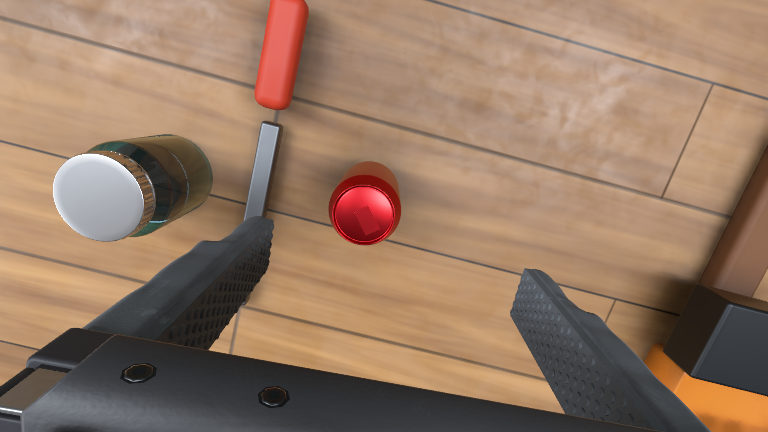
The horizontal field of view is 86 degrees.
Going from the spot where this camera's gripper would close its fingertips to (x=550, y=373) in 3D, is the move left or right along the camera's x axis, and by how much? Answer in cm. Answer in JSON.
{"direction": "right", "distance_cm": 5.2}

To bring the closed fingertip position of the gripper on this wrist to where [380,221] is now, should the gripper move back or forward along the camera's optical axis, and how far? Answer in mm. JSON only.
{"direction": "forward", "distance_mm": 178}

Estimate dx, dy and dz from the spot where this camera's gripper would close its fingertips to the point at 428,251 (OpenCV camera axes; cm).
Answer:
(4.8, 1.9, 30.8)

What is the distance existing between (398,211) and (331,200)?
0.06 meters

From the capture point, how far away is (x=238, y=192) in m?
0.48

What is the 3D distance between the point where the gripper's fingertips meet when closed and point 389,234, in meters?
0.19

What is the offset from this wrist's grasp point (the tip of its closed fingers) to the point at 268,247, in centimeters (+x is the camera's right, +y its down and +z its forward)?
(-5.5, -1.0, -0.6)

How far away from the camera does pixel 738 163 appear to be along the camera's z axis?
0.46 m

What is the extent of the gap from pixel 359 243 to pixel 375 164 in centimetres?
10.5

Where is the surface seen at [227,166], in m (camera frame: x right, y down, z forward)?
(-0.177, -0.056, 0.469)

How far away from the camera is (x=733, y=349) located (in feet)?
1.38

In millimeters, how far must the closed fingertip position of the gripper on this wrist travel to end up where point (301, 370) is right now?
115

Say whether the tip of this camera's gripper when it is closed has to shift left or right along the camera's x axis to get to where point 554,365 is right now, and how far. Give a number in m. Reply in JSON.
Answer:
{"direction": "right", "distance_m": 0.053}

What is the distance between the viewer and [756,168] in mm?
457

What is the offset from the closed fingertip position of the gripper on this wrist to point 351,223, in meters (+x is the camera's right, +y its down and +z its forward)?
(-0.033, -0.017, 0.179)

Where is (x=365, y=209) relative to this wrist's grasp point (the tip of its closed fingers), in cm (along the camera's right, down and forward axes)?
(-2.1, -2.9, 17.4)

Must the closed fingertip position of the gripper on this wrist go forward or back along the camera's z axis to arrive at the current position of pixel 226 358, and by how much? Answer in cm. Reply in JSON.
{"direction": "back", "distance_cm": 11.4}

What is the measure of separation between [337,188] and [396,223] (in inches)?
2.40

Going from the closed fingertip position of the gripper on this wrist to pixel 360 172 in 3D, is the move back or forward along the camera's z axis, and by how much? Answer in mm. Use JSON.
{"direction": "forward", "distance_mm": 194}

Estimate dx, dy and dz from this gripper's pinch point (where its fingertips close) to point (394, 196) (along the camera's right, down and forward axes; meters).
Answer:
(0.004, -0.040, 0.180)
